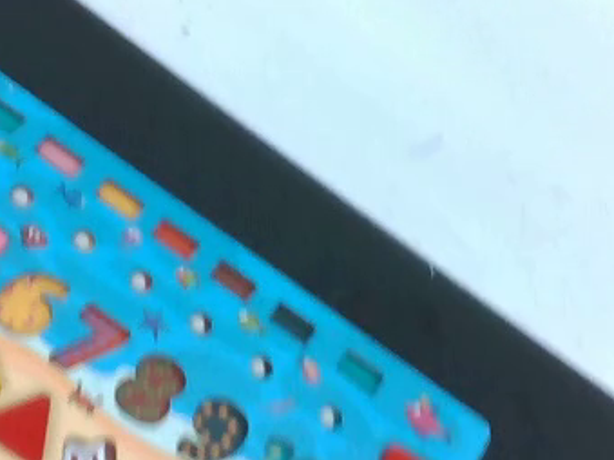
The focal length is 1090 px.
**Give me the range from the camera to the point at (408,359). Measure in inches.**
24.8in

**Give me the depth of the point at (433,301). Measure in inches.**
25.9in

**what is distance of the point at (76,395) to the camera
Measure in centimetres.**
53.9cm

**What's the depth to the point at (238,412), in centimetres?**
57.1cm

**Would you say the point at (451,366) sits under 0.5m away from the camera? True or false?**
false

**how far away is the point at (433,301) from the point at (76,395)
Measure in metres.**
0.228m

